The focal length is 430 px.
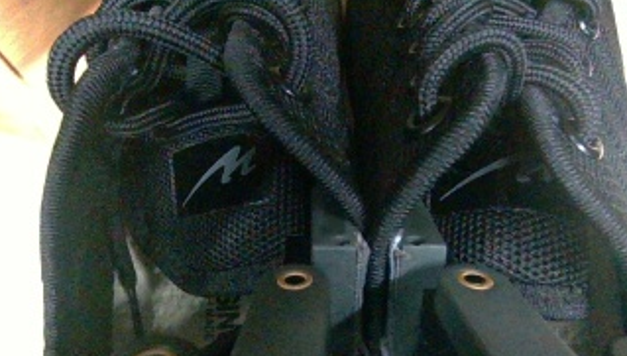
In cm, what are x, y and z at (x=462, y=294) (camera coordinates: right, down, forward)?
(2.5, 1.9, 6.9)

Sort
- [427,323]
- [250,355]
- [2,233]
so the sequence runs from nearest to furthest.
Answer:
[250,355]
[427,323]
[2,233]

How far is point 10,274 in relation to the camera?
215 millimetres

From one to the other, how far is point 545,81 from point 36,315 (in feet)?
0.792

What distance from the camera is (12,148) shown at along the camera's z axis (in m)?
0.223

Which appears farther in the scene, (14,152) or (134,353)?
(14,152)

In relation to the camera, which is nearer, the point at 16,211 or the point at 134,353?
the point at 134,353

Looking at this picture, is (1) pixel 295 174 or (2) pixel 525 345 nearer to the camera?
(2) pixel 525 345

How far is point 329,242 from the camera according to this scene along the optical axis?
7.9 centimetres

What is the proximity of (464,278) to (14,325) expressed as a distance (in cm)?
23.1

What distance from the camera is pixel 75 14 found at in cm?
22.2

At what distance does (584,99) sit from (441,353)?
0.057 meters

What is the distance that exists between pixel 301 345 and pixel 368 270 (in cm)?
2.7

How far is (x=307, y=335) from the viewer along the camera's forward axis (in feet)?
0.198

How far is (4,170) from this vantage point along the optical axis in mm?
222

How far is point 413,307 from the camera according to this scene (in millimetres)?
81

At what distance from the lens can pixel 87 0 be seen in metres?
0.222

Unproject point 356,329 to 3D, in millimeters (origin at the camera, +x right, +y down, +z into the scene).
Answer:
(8, 29, 81)

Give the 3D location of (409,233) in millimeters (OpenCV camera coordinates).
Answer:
(19, 11, 82)

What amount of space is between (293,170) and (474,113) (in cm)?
3.9

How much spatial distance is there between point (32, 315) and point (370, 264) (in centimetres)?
20.7

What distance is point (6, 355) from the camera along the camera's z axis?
8.28 inches

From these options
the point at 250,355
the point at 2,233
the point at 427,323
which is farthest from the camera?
the point at 2,233
